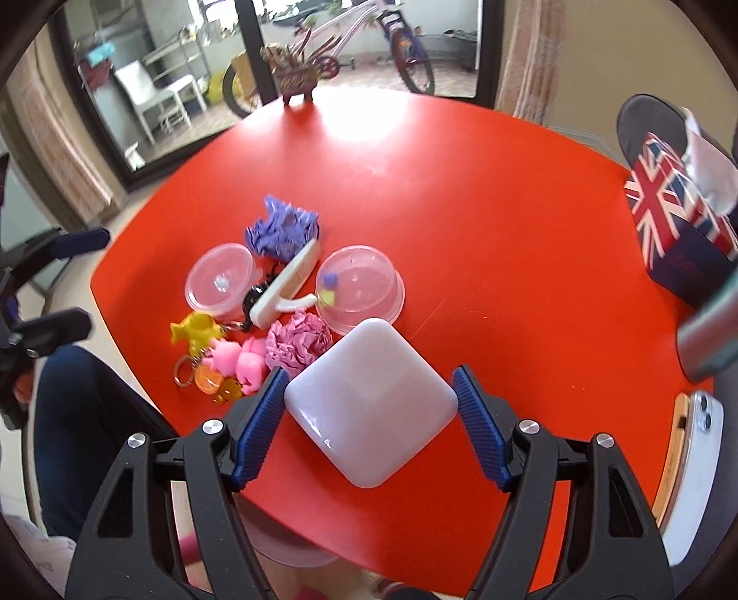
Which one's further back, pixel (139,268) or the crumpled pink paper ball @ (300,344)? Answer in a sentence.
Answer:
In terms of distance to the camera, between pixel (139,268) and the crumpled pink paper ball @ (300,344) the larger belongs to pixel (139,268).
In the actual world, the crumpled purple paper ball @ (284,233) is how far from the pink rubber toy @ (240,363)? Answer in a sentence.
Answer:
distance from the crumpled purple paper ball @ (284,233) to the pink rubber toy @ (240,363) is roughly 9.3 centimeters
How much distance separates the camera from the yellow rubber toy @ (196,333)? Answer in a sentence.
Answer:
As far as I can tell, the yellow rubber toy @ (196,333) is 16.8 centimeters from the camera.
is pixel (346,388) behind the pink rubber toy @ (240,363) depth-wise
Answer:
no
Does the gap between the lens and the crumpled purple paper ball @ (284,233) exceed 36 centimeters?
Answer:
no
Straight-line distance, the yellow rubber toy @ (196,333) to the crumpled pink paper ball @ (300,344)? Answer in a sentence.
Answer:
The yellow rubber toy @ (196,333) and the crumpled pink paper ball @ (300,344) sit about 8.5 centimeters from each other.
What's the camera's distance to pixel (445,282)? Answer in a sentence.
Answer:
The camera depth at pixel (445,282) is 19.2 centimeters.
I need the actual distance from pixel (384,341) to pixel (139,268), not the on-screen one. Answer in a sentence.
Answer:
The real-world distance between pixel (384,341) and pixel (139,268) is approximately 29.4 centimeters.
